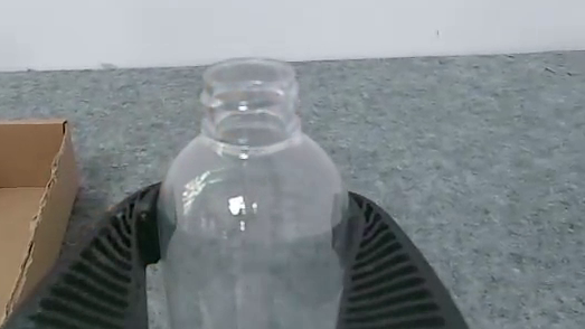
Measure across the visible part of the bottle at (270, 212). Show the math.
Actual size ≈ 4.3 cm
Opposite edges: (159, 212), (347, 212)
Size in the image = 347 − 159 = 188 px
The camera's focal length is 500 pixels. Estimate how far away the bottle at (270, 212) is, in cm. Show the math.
Depth = focal length × actual size ÷ size in the image = 500 × 4.3 ÷ 188 = 11.4 cm
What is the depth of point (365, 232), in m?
0.108
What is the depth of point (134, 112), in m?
0.440
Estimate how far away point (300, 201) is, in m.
0.111
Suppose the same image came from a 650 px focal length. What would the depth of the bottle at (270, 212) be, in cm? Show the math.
Depth = focal length × actual size ÷ size in the image = 650 × 4.3 ÷ 188 = 14.9 cm
